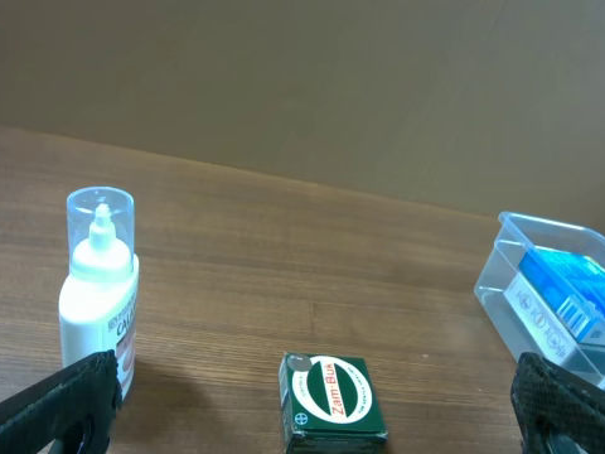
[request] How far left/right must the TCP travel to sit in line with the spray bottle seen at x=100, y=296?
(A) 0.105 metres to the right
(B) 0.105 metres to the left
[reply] B
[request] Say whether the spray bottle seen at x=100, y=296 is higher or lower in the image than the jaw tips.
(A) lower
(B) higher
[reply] B
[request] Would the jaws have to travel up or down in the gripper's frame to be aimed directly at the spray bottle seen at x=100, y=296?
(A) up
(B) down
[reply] B
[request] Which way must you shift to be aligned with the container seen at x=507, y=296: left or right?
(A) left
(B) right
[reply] B
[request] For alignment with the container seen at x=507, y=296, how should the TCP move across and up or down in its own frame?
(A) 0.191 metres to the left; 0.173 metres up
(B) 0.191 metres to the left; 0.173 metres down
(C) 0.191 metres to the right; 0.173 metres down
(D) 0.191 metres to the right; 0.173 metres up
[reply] C
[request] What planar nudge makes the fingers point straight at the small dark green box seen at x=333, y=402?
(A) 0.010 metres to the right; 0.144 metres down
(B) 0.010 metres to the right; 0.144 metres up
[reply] A
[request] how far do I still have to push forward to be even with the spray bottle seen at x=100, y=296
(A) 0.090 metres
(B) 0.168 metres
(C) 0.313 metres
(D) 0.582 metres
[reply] A
